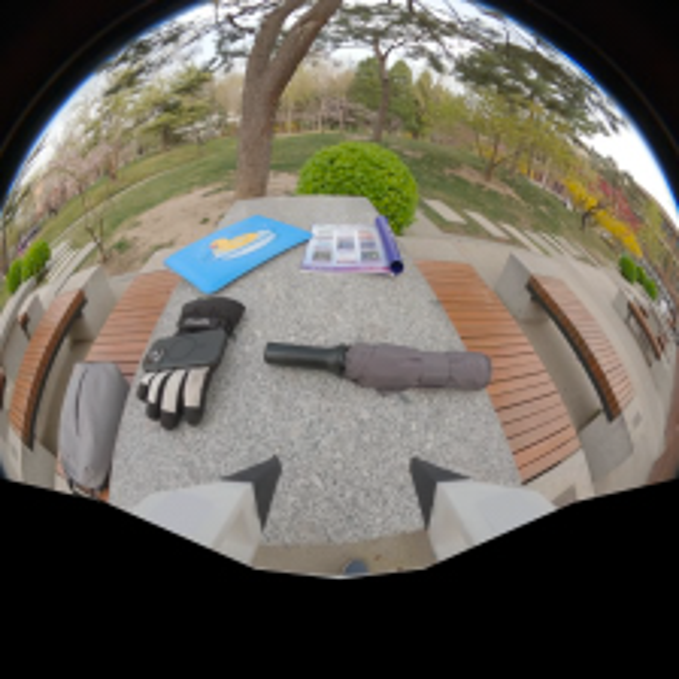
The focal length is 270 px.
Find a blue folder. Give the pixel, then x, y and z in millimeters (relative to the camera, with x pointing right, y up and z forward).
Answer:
[234, 250], at (-253, 221, 580)

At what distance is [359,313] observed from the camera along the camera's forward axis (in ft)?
1.60

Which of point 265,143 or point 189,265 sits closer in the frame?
point 189,265

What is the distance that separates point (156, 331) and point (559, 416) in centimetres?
127.0

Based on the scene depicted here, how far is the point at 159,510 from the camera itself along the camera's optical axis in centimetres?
6.1

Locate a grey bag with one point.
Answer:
[89, 425]

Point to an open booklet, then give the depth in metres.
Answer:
[353,247], 0.663 metres

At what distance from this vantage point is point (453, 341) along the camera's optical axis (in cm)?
45.9

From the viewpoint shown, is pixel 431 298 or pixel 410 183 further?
pixel 410 183

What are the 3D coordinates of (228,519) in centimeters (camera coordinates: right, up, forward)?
(-3.7, -6.0, 6.8)

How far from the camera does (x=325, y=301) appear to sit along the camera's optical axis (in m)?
0.51

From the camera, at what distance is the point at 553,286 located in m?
1.41

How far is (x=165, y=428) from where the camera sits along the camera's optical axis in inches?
11.68

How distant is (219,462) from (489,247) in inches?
129.25

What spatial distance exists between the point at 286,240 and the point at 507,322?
40.82 inches

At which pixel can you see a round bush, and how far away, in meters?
(362, 180), 1.622 meters

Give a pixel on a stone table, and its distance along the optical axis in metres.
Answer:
(325, 431), 0.323 metres

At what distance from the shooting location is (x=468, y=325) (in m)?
1.02

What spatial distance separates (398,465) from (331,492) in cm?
8.8

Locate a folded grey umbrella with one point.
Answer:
(383,365)

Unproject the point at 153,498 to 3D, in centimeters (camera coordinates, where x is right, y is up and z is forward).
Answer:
(-7.1, -6.0, 6.7)

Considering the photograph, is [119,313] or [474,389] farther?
[119,313]

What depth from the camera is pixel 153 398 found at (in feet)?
0.97
